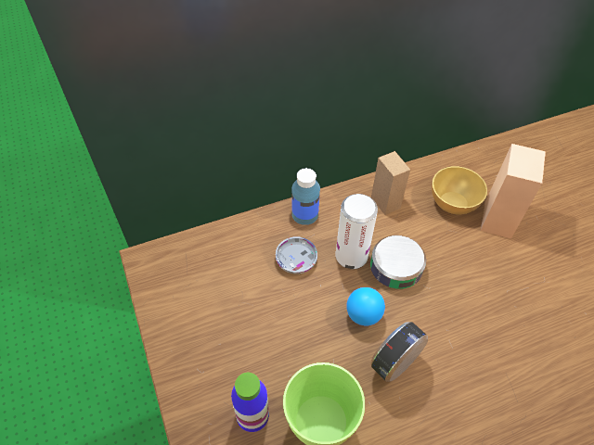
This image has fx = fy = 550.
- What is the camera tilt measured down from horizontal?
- 54°
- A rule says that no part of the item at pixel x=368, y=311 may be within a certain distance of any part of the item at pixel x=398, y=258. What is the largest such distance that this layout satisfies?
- 1.3 inches
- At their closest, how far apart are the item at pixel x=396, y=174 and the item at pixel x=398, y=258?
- 2.5 inches
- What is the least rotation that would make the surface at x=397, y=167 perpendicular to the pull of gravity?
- 0°
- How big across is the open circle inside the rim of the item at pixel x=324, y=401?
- 3.8 inches
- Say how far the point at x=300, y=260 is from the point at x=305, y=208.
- 3.4 inches
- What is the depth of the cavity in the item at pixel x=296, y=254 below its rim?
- 0.5 inches
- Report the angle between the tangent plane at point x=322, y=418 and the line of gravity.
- 90°
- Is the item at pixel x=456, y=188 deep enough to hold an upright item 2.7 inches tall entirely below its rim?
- no
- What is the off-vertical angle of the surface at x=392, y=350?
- 58°
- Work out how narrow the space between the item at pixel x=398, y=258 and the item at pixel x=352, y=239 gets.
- 0.2 inches
